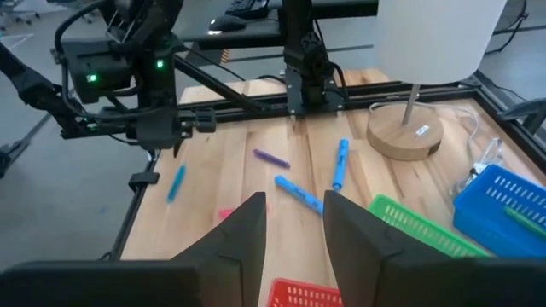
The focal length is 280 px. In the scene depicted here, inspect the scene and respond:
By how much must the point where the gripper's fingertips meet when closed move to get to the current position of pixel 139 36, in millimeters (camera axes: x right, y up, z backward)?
(-170, 163, -224)

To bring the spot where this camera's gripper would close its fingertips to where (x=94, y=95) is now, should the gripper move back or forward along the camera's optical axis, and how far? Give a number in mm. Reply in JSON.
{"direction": "forward", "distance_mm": 230}

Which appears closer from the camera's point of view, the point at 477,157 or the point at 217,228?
the point at 217,228

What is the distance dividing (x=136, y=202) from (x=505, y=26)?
297.4cm

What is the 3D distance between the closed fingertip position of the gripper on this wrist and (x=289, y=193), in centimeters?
39.7

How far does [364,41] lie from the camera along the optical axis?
109.84 inches

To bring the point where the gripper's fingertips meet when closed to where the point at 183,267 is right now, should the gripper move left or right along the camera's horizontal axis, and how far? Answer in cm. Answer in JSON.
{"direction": "left", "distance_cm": 2.1}

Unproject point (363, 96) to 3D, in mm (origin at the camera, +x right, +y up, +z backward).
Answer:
(225, 141, -664)

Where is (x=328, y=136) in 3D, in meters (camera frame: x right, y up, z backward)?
(0.124, 0.039, -0.596)

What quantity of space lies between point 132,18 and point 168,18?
0.135 feet

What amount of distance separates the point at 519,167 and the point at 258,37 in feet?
2.432

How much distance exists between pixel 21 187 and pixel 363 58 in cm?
283.5

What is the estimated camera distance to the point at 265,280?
0.398m

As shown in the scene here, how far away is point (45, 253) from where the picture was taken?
1.432m

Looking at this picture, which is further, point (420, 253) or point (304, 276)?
point (304, 276)

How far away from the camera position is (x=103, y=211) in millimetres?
1580

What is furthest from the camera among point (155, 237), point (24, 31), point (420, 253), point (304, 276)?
point (24, 31)

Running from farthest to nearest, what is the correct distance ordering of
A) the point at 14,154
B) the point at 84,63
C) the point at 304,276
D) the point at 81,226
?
the point at 14,154
the point at 81,226
the point at 304,276
the point at 84,63

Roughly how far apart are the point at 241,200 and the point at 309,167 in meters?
0.147

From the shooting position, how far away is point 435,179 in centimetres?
48.5

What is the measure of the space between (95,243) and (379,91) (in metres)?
1.544

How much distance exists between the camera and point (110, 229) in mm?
1489

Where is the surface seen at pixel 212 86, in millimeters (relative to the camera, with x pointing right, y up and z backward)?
(-128, 152, -611)

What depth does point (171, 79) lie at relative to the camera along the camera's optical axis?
39.7 cm

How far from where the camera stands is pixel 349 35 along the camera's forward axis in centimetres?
292.7

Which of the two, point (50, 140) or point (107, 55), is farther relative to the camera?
point (50, 140)

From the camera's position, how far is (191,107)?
0.704m
